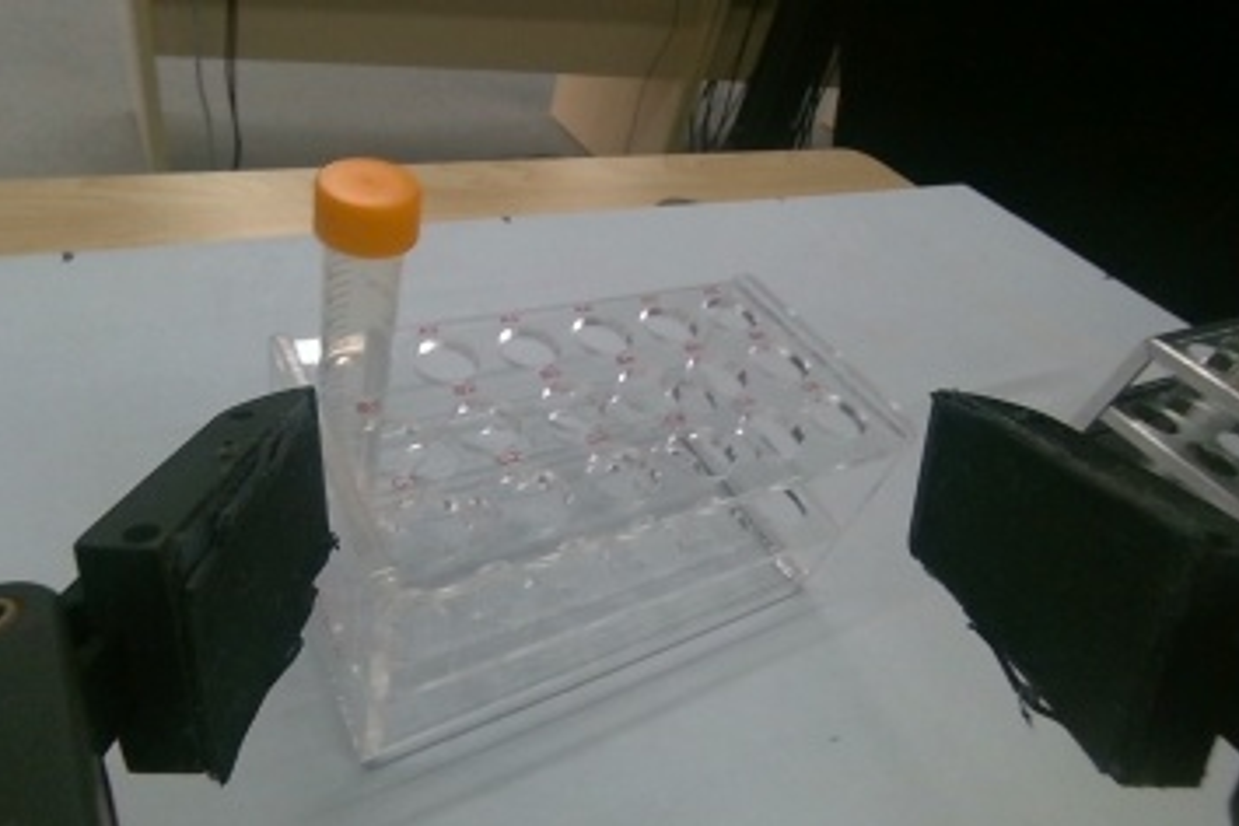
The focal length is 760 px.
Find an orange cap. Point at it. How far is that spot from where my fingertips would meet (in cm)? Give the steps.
Where the fingertips would meet: pixel (606, 470), depth ≈ 11.4 cm
Orange cap: pixel (369, 190), depth ≈ 14.6 cm
Forward = object depth - fingertip depth = 14.6 - 11.4 = 3.2 cm
Right of the fingertips ≈ -4.3 cm
Down from the fingertips ≈ -5.2 cm
Distance = √(forward² + right² + down²) = √(3.2² + (-4.3)² + (-5.2)²) = 7.5 cm
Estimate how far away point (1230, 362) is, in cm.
27.9
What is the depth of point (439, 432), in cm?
17.5
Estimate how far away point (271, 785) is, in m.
0.177
